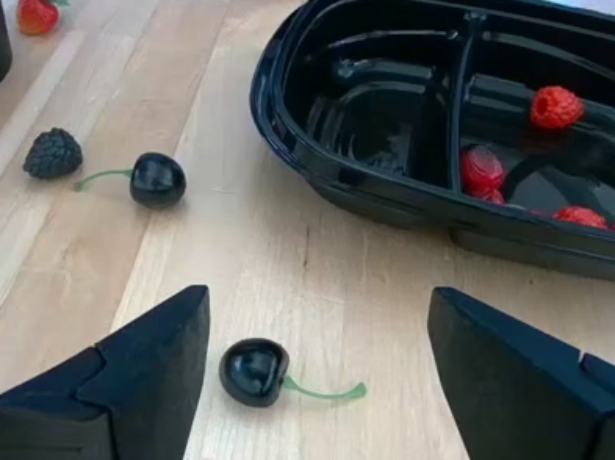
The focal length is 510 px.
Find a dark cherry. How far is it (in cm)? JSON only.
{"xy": [252, 370], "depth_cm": 18.0}
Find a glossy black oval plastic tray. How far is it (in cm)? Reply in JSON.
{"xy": [399, 208], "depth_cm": 20.1}
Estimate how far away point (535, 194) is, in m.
0.255
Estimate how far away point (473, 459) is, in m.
0.087
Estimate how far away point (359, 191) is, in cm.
20.2
